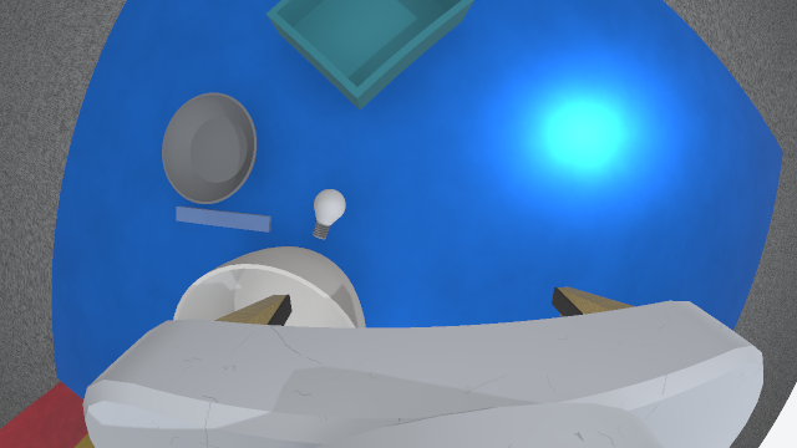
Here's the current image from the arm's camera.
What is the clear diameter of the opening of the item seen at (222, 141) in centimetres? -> 9 centimetres
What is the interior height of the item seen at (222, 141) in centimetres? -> 2 centimetres
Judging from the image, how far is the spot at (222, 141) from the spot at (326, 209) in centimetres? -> 11 centimetres
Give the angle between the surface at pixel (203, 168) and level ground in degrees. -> 1 deg
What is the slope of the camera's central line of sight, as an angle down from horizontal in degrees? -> 81 deg
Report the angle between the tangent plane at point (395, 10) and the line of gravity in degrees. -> 90 deg
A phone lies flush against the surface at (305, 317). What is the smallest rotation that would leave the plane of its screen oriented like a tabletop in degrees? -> 0 deg
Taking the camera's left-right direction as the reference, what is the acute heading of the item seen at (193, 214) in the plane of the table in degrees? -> 7 deg
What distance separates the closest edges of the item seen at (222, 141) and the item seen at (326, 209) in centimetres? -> 6 centimetres
